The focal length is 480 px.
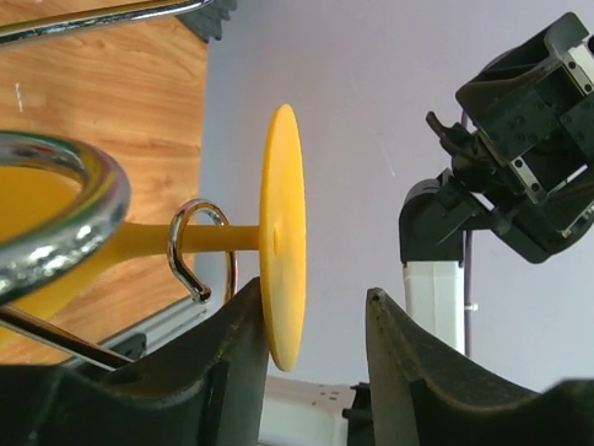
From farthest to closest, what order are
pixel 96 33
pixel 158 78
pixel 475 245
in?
pixel 475 245
pixel 158 78
pixel 96 33

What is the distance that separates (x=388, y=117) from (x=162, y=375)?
0.764 meters

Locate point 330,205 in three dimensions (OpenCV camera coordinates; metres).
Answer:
(0.059, -0.030, 0.837)

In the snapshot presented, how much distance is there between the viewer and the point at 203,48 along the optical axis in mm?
795

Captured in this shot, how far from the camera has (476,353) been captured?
79.1cm

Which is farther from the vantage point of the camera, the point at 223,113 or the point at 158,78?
the point at 223,113

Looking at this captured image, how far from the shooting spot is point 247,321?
0.109 metres

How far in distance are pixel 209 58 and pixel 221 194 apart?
236 mm

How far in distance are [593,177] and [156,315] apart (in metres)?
0.648

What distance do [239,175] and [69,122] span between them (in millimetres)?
371

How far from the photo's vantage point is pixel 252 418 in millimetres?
114

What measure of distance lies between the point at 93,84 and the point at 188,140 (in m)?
0.236

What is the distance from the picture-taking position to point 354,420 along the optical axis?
50.9 centimetres

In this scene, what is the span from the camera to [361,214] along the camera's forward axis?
82.3 cm

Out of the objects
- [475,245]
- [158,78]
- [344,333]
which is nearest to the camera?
[158,78]

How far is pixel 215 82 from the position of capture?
0.862 m

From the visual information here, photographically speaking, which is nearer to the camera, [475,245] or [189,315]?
[475,245]

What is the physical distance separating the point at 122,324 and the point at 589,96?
0.618m

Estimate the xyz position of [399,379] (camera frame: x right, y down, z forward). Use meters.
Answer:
(0.018, 0.028, 0.083)

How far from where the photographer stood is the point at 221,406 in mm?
79

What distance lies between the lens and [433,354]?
8.9 centimetres

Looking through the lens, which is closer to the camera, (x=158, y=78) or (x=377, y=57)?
(x=158, y=78)

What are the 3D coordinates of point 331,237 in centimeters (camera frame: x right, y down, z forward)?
(6.2, 2.6, 84.3)
